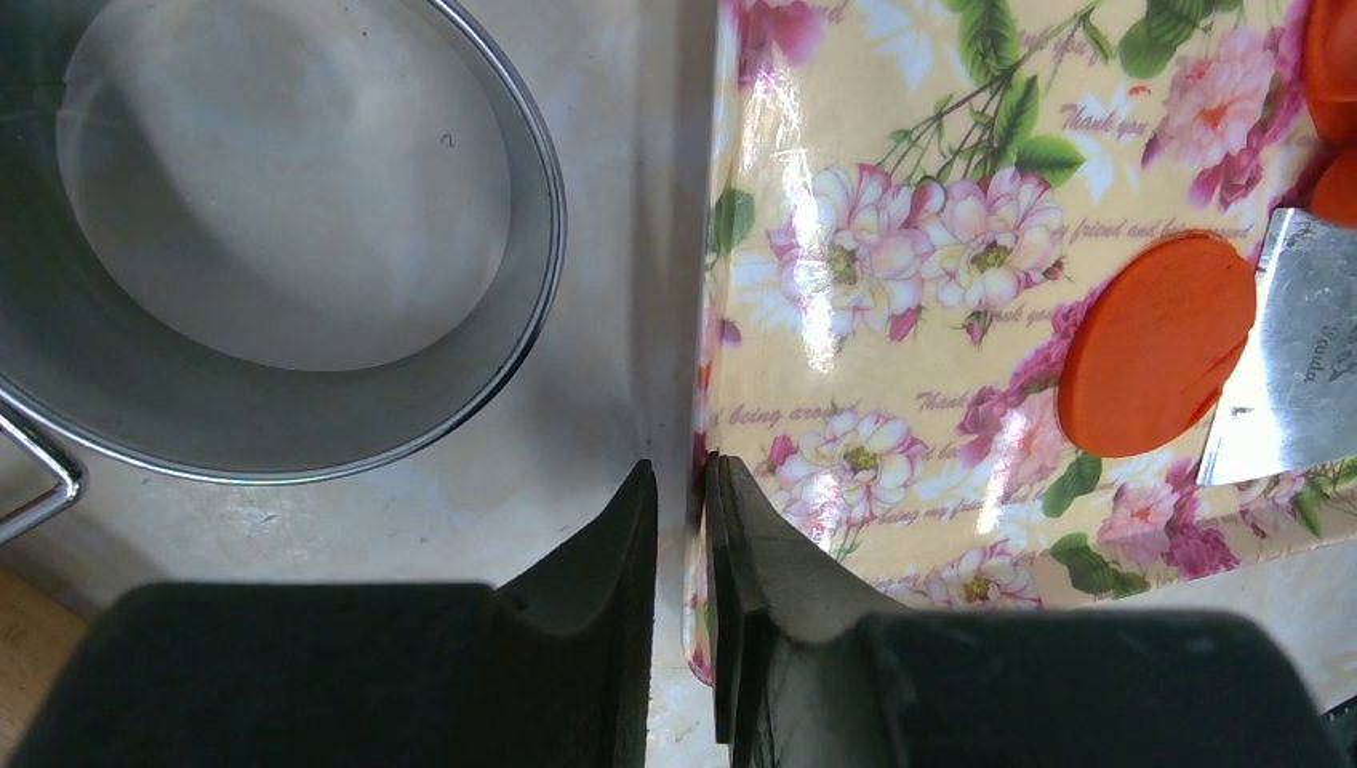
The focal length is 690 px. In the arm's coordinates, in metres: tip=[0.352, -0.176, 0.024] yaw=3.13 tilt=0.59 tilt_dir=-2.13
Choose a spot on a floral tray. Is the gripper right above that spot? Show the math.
Floral tray: pixel (968, 144)
Spot straight below the gripper: (682, 462)
Error right in the image ~ 0.061 m
Error up in the image ~ 0.068 m
Image right, in the arm's axes = (cos(yaw), sin(yaw)) = (cos(3.13), sin(3.13)) = (-1.000, 0.012)
Image up, in the arm's axes = (-sin(yaw), cos(yaw)) = (-0.012, -1.000)
Move = error right * image right + error up * image up = 0.061 * (-1.000, 0.012) + 0.068 * (-0.012, -1.000) = (-0.062, -0.067) m
Goal = tip + move = (0.352, -0.176) + (-0.062, -0.067) = (0.290, -0.243) m
Distance to move = sqrt((-0.062)**2 + (-0.067)**2) = 0.091 m
Lined up (within 0.02 m)? 0.091 >= 0.02, so no
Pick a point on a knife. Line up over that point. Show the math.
Knife: pixel (1284, 424)
Spot straight below the gripper: (682, 462)
Error right in the image ~ 0.199 m
Error up in the image ~ -0.017 m (measured parallel to the ground, though from here the point appears above the landing spot)
Image right, in the arm's axes = (cos(yaw), sin(yaw)) = (cos(3.13), sin(3.13)) = (-1.000, 0.012)
Image up, in the arm's axes = (-sin(yaw), cos(yaw)) = (-0.012, -1.000)
Move = error right * image right + error up * image up = 0.199 * (-1.000, 0.012) + (-0.017) * (-0.012, -1.000) = (-0.199, 0.019) m
Goal = tip + move = (0.352, -0.176) + (-0.199, 0.019) = (0.153, -0.157) m
Distance to move = sqrt((-0.199)**2 + 0.019**2) = 0.200 m
Lined up before the move (within 0.02 m)? 0.200 >= 0.02, so no
